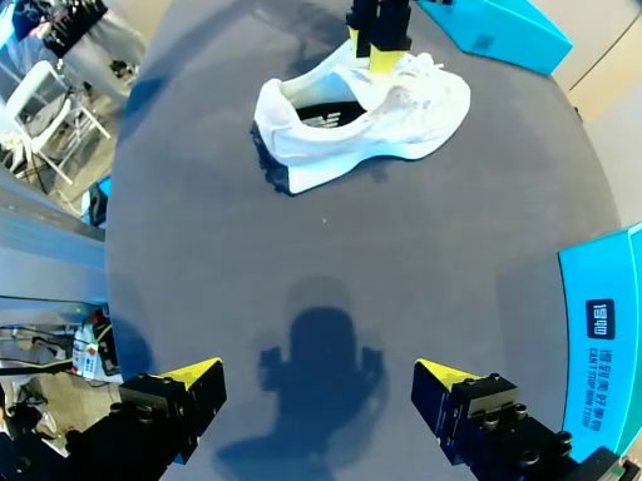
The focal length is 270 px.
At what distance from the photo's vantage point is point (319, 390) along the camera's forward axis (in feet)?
0.81

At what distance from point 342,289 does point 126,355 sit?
0.29m

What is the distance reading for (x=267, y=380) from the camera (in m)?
0.25

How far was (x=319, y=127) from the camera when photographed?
272 mm

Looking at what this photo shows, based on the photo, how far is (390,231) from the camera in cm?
28.5

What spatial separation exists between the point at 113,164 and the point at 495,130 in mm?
602

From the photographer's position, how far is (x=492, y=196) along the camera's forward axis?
0.971 feet

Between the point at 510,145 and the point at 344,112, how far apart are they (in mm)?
271

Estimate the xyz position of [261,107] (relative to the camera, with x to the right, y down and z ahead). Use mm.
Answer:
(-53, -122, 213)

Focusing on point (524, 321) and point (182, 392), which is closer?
point (182, 392)

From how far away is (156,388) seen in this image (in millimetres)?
61

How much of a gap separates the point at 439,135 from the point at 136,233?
404mm

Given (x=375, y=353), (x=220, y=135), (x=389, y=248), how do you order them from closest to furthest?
(x=375, y=353) → (x=389, y=248) → (x=220, y=135)

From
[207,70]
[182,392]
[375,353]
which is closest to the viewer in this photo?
[182,392]

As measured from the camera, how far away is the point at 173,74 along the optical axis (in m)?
0.36

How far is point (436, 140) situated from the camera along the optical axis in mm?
289

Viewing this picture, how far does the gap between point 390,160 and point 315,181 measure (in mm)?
97

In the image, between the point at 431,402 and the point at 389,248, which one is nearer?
the point at 431,402

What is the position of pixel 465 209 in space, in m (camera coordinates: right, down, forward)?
(0.178, -0.042, 0.291)

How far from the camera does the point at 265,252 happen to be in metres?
0.28

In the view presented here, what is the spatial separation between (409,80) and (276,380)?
0.35 metres

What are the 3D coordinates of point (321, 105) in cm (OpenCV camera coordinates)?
(0.1, -15.4, 27.3)

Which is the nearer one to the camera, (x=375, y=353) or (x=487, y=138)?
(x=375, y=353)
